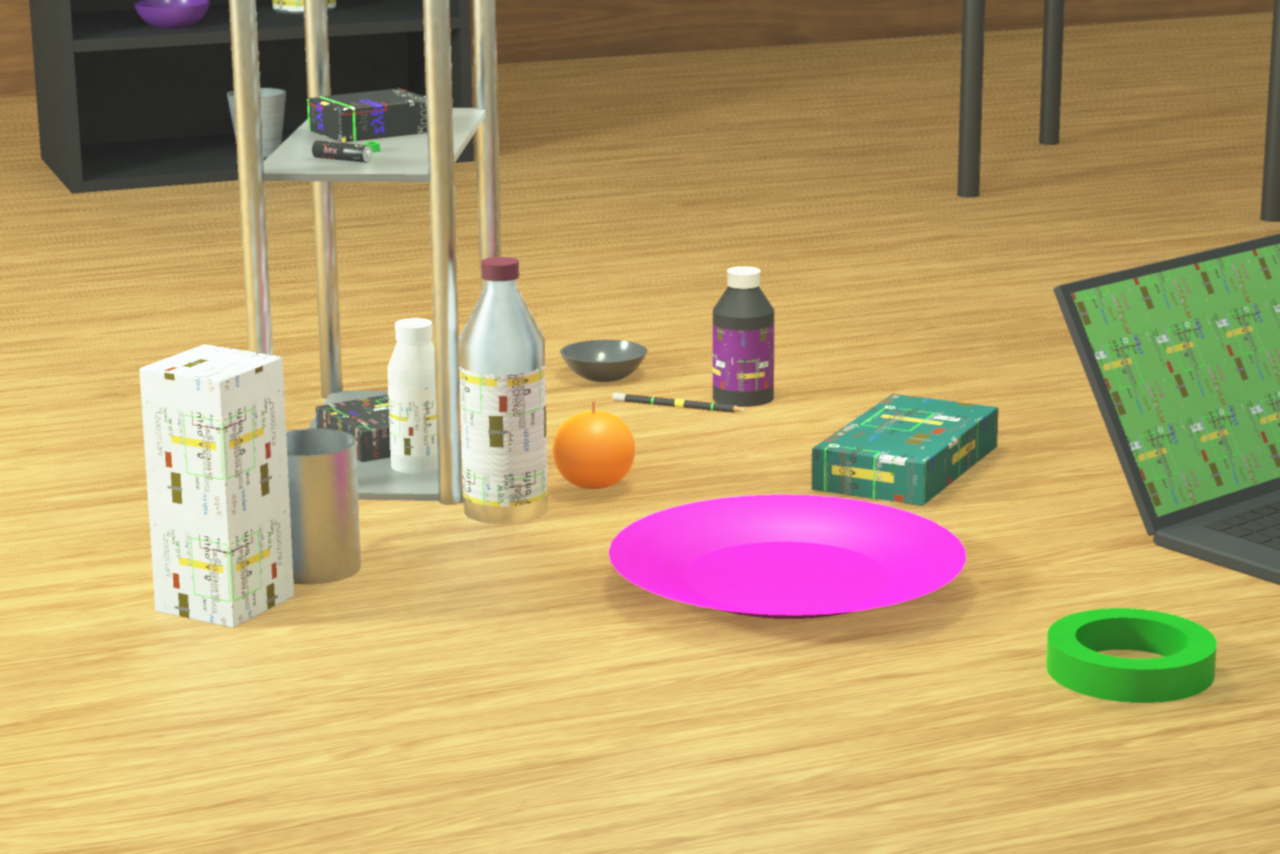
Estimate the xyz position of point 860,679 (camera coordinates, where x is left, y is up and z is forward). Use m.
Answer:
(-0.150, -0.171, 1.769)

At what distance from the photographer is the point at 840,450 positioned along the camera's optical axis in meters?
2.142

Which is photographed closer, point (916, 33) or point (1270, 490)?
point (1270, 490)

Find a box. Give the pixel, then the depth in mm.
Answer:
[217, 484], 1841 mm

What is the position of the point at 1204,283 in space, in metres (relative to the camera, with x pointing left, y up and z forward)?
(-0.464, 0.118, 2.142)

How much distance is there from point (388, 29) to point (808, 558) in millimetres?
1637

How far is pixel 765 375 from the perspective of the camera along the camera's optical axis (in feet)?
7.855

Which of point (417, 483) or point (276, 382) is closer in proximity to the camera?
point (276, 382)

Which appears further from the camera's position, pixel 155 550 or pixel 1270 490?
pixel 1270 490

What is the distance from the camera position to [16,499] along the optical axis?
2.153 meters

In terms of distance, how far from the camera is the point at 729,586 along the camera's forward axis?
6.339 feet

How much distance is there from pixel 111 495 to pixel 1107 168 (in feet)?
5.612

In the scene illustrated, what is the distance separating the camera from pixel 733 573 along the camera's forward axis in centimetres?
195.9

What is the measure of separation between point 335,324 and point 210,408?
0.590 m

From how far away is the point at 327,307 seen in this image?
240.3cm

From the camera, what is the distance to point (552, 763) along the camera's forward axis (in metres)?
1.641

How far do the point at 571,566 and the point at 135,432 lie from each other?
537mm

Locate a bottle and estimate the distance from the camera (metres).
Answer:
[413,399], 2.173 metres

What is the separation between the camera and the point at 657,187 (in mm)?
3350
